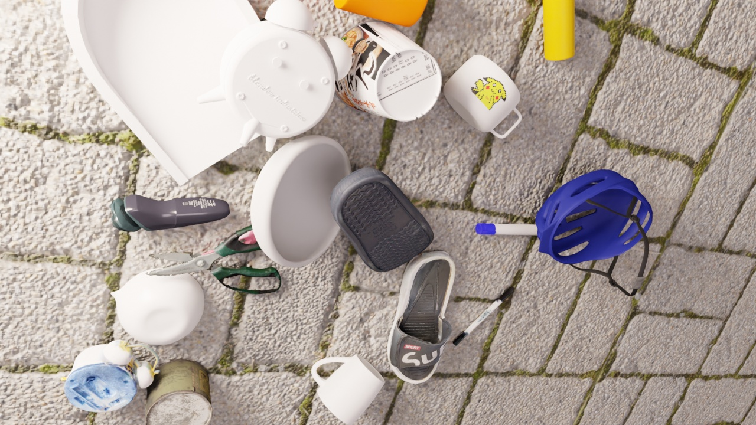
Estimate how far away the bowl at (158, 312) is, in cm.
74.1
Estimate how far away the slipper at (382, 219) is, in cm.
77.7
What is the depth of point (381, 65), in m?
0.622
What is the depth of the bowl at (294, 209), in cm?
71.6
